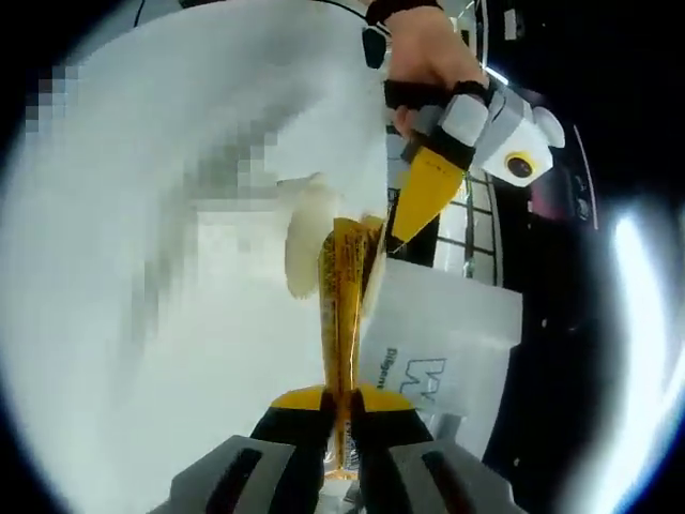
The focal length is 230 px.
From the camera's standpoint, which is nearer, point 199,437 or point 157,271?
point 157,271

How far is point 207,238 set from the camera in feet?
0.419

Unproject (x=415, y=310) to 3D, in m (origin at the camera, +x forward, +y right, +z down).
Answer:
(2.729, 0.942, 0.403)

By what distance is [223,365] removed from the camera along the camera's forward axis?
6.55 inches

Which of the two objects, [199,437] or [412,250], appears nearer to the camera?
[199,437]

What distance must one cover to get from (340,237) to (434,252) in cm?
364.6

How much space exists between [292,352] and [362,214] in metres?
0.317

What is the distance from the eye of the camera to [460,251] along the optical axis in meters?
3.534

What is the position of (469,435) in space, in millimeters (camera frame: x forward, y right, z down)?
(1989, 1621, 1990)

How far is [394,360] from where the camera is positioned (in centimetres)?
266.0

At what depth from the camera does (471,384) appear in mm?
2280

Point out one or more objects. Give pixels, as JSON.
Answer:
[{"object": "coffee pouch", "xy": [343, 312]}]

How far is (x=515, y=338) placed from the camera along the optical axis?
2210 millimetres

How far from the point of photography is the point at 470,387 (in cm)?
227.5

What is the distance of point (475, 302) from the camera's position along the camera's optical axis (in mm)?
2528

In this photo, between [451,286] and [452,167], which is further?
[451,286]

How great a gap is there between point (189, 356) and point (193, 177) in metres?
0.121

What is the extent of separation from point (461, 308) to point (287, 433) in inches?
116.30
